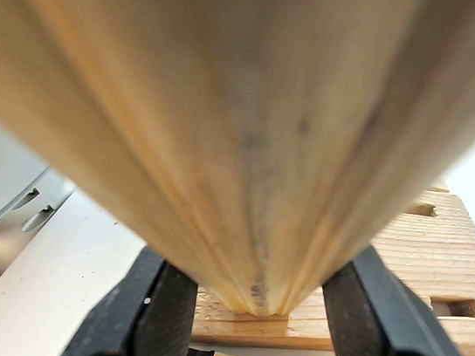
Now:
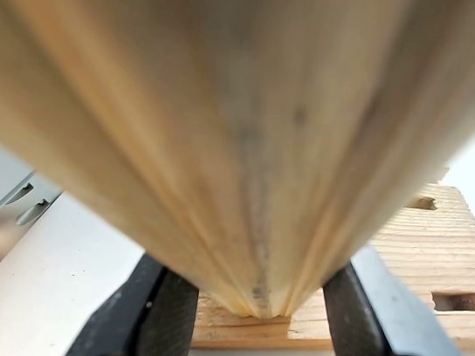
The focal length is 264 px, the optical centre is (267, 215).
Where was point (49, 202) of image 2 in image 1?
[54, 209]
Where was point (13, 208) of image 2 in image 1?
[18, 215]
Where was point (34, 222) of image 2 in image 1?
[40, 229]
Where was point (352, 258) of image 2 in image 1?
on the gripper
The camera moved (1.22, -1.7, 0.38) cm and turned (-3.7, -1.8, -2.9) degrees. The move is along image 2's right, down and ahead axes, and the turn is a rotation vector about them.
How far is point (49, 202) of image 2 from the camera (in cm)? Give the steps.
Match in image 1: (54, 209)
Lens distortion: small
With the camera's turn undone = (54, 209) rotated by (3.7, 1.8, 2.9) degrees = (67, 182)
Shift in y = 182 − 202 = -20 px
Pixels from centre = 182 − 215 = -33 px
Depth = (focal length × move down − pixels from centre × move ahead) ÷ shift = (264 × (-1.7) − (-33) × 0.38) ÷ (-20) = (-448.8 − (-12.54)) ÷ (-20) = -436.26 ÷ (-20) = 21.8 cm
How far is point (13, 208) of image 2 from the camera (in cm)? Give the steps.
Match in image 1: (18, 215)
Lens distortion: small
With the camera's turn undone = (18, 215) rotated by (3.7, 1.8, 2.9) degrees = (33, 186)
Shift in y = 186 − 208 = -22 px
Pixels from centre = 186 − 215 = -29 px
Depth = (focal length × move down − pixels from centre × move ahead) ÷ shift = (264 × (-1.7) − (-29) × 0.38) ÷ (-22) = (-448.8 − (-11.02)) ÷ (-22) = -437.78 ÷ (-22) = 19.9 cm
